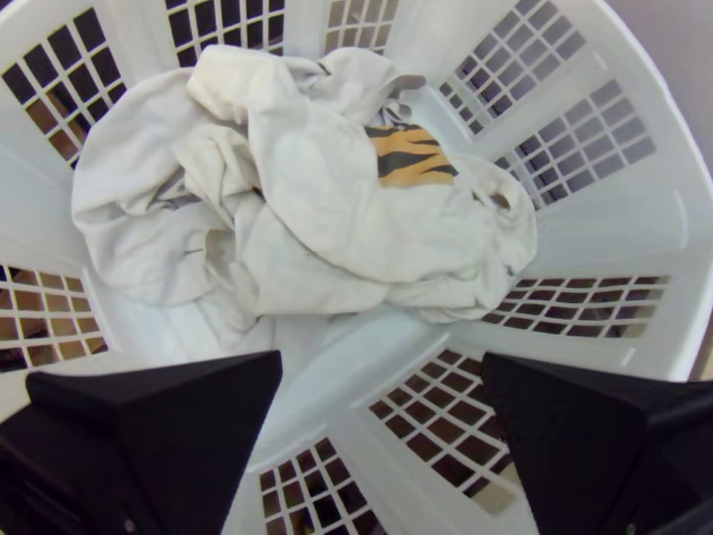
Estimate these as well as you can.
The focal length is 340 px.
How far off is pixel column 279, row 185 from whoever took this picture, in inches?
9.9in

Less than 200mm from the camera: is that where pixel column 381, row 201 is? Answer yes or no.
no

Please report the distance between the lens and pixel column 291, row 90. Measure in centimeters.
24.5cm

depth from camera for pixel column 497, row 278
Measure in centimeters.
32.4cm

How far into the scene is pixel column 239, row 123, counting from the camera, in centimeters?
24.5cm

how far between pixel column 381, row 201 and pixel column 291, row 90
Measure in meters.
0.121m

